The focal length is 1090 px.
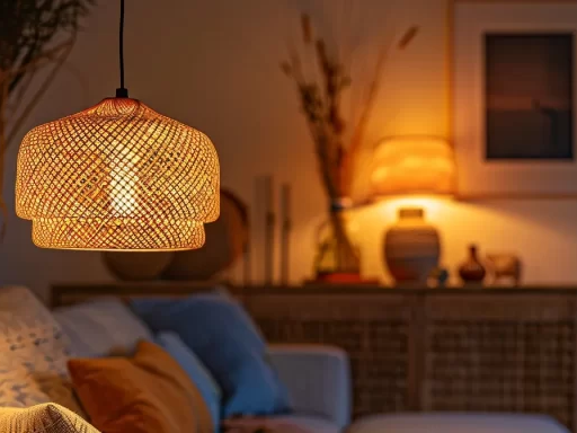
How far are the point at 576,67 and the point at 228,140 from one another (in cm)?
153

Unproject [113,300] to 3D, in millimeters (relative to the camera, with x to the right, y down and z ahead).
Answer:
(-524, 252, 3309)

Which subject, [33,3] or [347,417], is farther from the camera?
[347,417]

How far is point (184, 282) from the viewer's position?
441 centimetres

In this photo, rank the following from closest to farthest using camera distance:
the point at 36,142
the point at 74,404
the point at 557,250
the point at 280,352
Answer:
the point at 36,142 < the point at 74,404 < the point at 280,352 < the point at 557,250

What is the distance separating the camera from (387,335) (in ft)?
13.9

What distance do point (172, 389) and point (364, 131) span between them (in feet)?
7.58

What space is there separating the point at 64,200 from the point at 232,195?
2734 millimetres

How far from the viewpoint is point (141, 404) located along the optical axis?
235cm

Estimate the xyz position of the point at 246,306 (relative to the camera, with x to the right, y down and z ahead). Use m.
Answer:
(-0.17, 0.36, 4.36)

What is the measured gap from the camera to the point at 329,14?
472cm

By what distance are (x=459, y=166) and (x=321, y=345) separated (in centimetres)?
102

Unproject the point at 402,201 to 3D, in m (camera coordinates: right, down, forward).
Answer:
(0.50, -0.07, 4.69)

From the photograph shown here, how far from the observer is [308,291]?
430 centimetres

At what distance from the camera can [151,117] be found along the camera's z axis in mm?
1978

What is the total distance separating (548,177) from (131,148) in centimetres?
301

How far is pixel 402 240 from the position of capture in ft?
14.3

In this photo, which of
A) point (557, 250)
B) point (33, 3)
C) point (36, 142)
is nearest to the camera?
point (36, 142)

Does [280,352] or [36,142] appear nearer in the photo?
[36,142]

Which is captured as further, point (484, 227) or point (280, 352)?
point (484, 227)

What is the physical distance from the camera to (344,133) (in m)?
4.70

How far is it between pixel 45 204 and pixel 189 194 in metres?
0.25

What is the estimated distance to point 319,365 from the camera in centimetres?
380
